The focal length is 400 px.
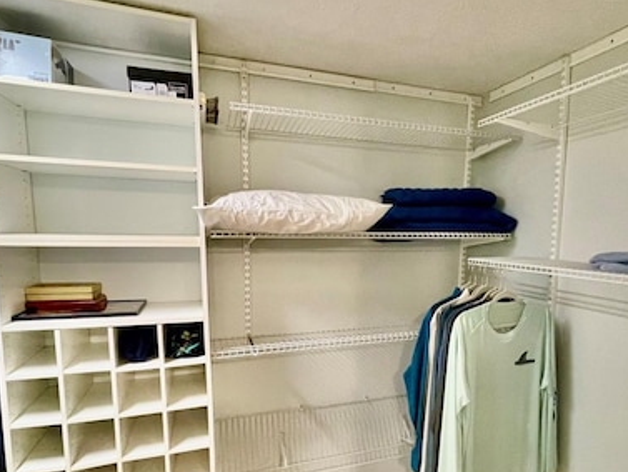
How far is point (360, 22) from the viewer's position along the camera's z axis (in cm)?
152

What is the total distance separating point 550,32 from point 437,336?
1.23m

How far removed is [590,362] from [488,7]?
1.37m

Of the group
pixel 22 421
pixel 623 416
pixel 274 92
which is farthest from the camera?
pixel 274 92

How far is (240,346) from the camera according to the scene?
179cm

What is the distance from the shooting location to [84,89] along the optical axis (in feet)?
4.95

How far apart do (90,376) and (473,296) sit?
5.48ft

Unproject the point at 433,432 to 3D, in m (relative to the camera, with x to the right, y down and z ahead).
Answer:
(0.48, 0.78, 1.47)

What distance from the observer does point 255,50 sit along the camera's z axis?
1842 millimetres

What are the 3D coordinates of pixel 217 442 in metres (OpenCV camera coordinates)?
(-0.44, 1.00, 1.94)

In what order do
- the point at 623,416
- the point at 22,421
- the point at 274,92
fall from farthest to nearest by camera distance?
the point at 274,92, the point at 22,421, the point at 623,416

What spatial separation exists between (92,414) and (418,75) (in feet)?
6.42

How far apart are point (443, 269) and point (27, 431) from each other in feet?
6.39

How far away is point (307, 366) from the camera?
2051 mm

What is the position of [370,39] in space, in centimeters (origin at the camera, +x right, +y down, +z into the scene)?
(24, -75, 164)

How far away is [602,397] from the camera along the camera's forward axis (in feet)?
4.46

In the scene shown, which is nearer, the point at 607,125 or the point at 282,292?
the point at 607,125

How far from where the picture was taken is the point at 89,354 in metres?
1.68

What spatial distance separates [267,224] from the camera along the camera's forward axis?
1.59 m

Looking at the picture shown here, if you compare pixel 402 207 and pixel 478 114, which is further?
pixel 478 114

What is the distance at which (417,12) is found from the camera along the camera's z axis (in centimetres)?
141

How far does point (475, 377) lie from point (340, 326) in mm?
790
